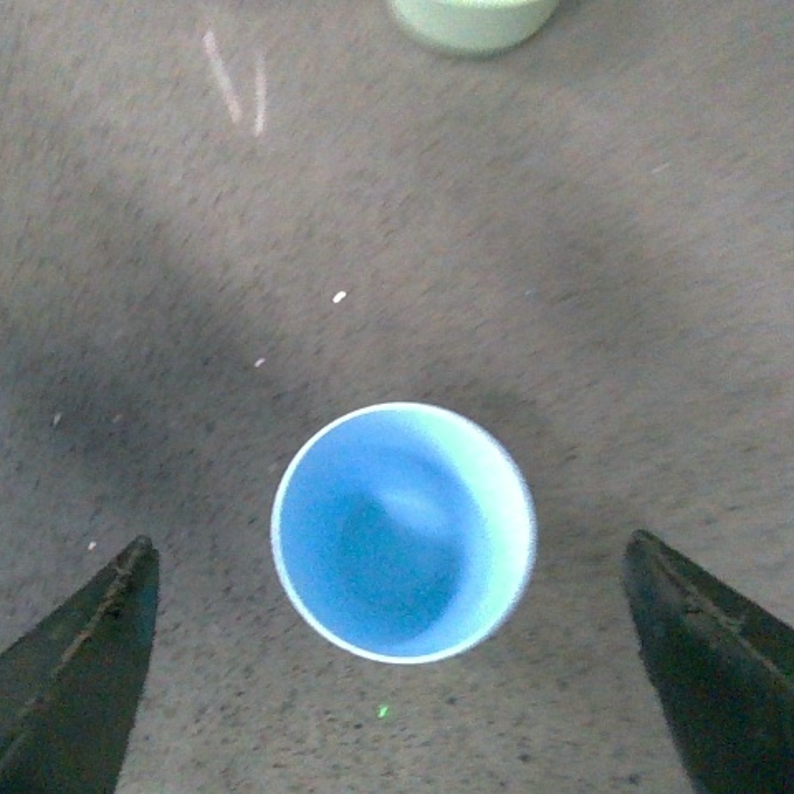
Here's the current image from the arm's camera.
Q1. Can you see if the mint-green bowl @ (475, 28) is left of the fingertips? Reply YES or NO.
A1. NO

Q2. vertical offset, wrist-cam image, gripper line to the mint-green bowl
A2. Up 0.069 metres

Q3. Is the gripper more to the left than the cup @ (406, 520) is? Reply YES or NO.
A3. YES

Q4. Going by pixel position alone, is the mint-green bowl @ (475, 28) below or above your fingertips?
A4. Above

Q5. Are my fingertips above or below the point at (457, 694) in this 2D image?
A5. Above

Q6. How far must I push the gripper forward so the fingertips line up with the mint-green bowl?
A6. Around 0.324 metres

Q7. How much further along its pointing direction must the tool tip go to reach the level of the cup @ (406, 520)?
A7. Around 0.141 metres

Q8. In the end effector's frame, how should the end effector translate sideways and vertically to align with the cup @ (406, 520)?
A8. Right 0.022 metres; down 0.112 metres

